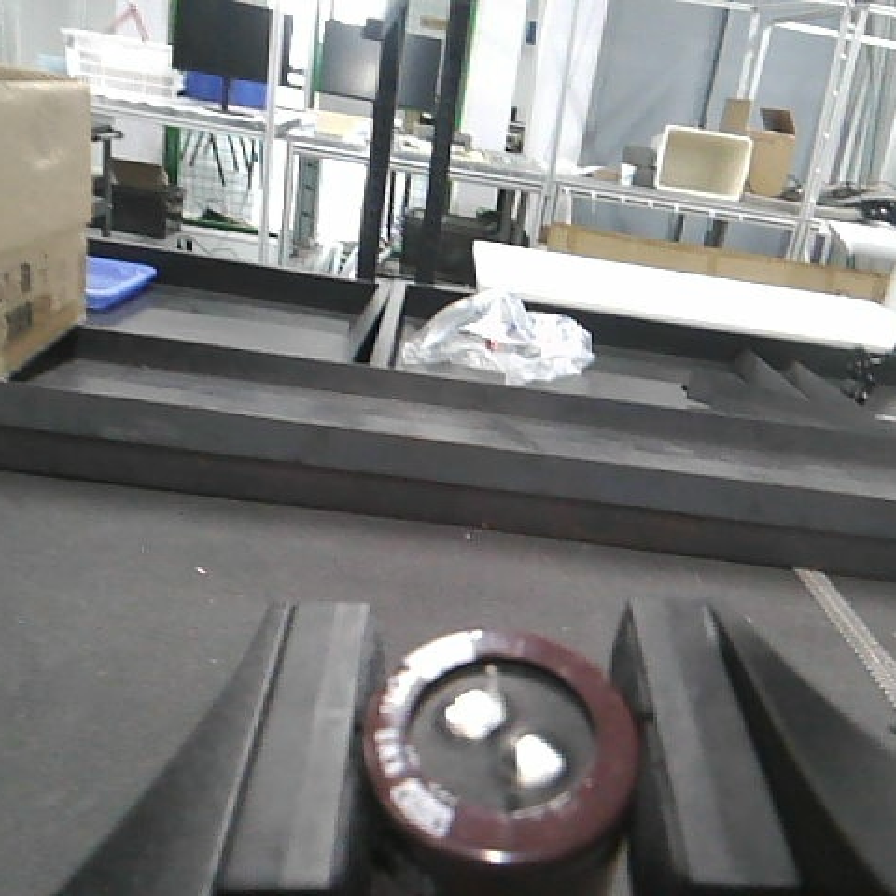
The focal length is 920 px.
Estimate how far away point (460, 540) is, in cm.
75.1
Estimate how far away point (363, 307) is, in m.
1.647
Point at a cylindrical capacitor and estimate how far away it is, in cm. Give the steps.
Location: (499, 738)
Edge pixels: (366, 763), (637, 763)
Apparent span = 637 - 366 = 271 px
Real span ≈ 2.5 cm
Distance from the camera = focal length · real span / apparent span = 920 · 2.5 / 271 = 8.5 cm
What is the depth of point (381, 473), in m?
0.742
